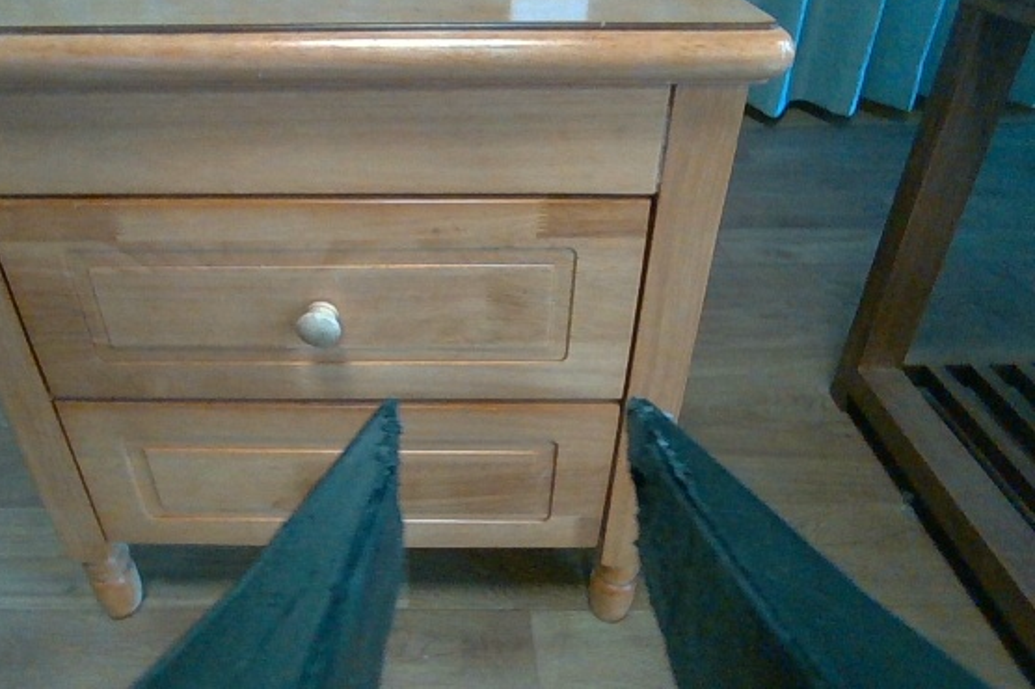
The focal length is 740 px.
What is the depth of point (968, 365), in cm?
82.6
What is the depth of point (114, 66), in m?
0.36
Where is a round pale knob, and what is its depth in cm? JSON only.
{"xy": [317, 326], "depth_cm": 42.9}
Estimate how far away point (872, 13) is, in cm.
143.9
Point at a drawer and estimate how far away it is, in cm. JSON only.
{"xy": [151, 298], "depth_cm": 44.2}
